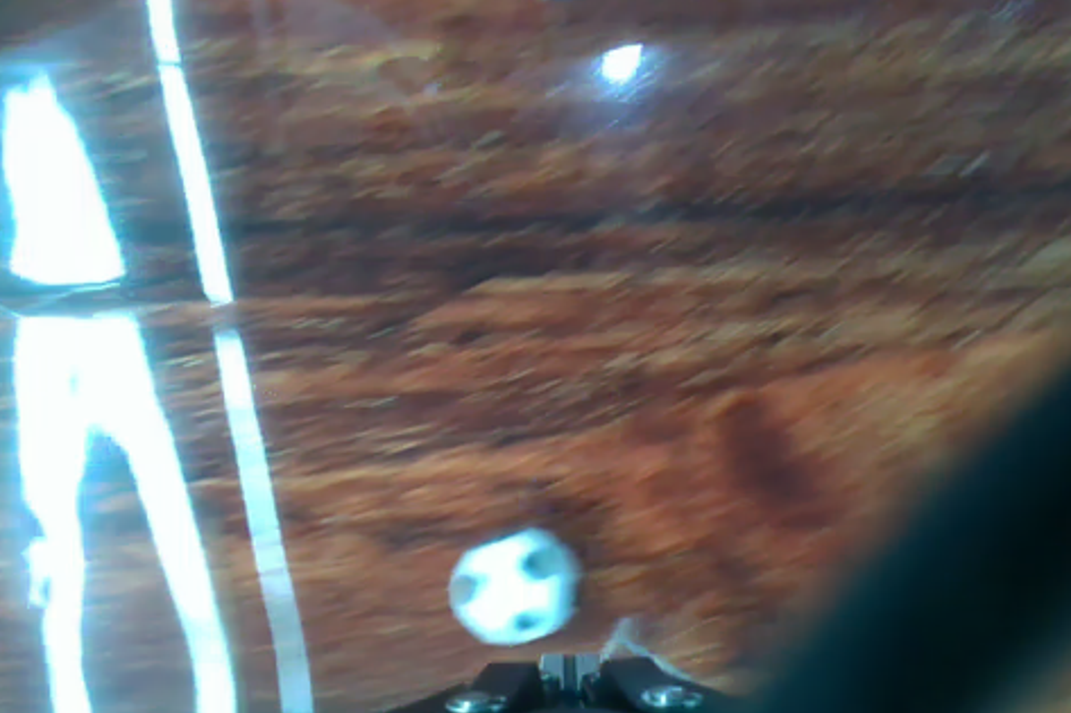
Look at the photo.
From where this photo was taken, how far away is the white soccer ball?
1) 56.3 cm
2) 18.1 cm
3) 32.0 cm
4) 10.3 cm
3) 32.0 cm
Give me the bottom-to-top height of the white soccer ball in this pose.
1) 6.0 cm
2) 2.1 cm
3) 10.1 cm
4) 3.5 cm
4) 3.5 cm
